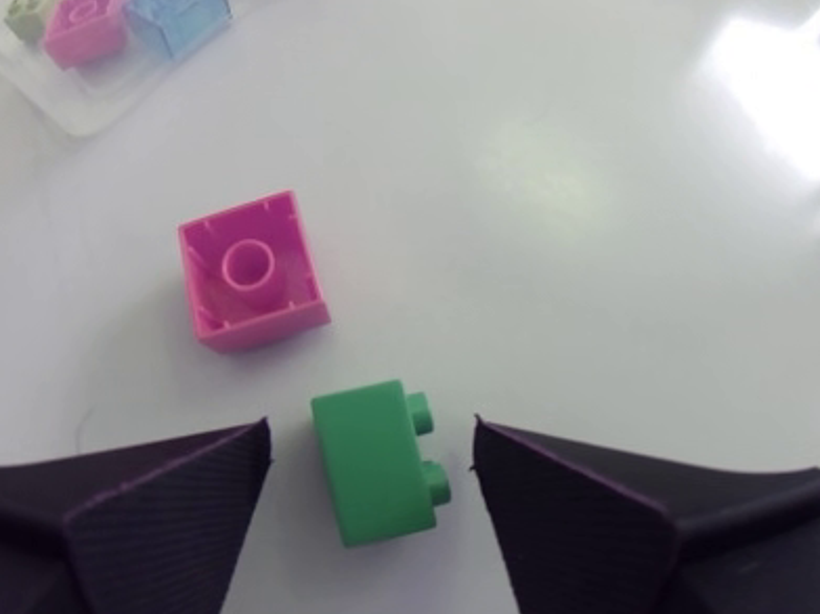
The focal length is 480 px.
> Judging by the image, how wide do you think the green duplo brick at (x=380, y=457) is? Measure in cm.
Approx. 2.0 cm
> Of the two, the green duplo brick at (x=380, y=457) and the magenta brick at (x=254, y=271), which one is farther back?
The magenta brick
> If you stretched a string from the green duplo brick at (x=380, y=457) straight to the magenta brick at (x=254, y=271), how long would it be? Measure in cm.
Approx. 5.7 cm
